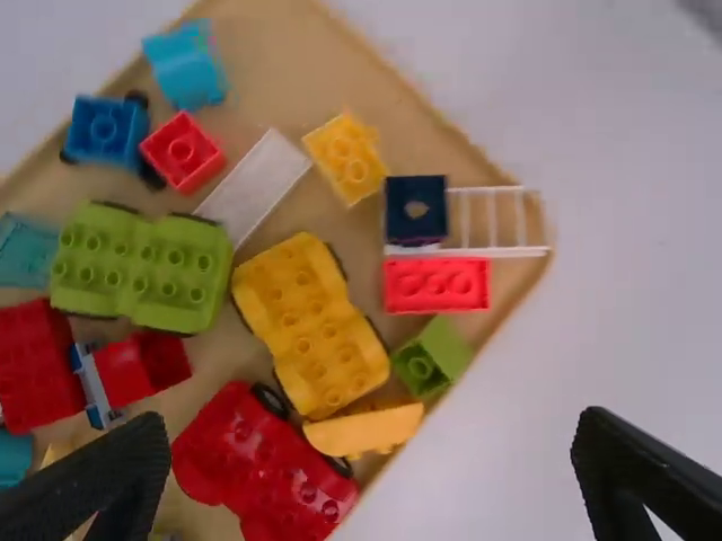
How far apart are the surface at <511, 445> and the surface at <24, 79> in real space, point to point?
~37.8cm
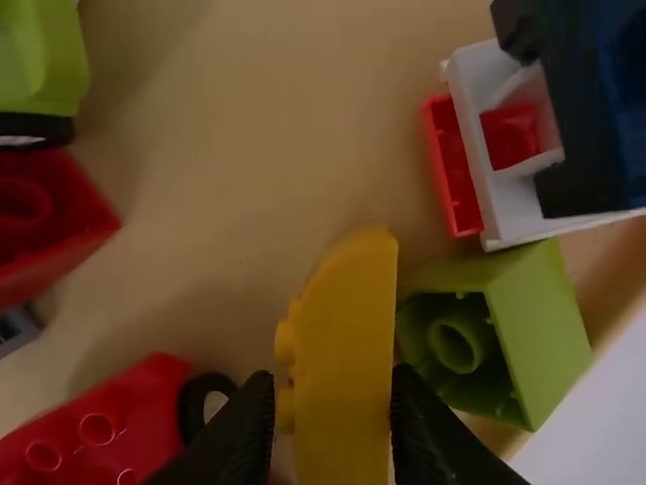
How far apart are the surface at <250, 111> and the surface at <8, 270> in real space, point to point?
~6.5cm
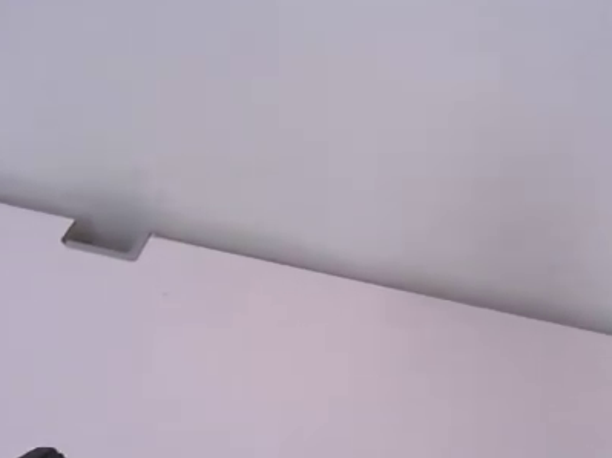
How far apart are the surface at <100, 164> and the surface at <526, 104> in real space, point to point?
~33.6cm
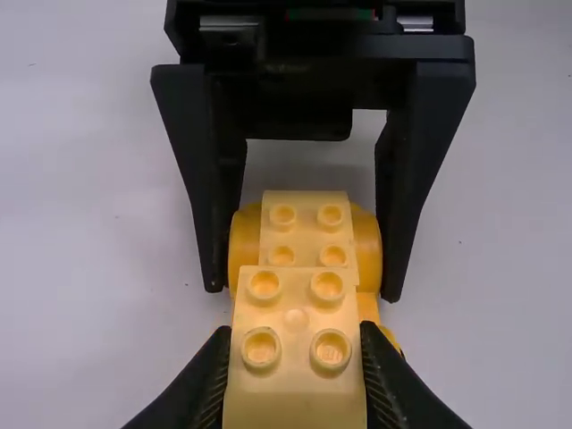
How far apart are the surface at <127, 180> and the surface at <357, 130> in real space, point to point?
~13.2cm
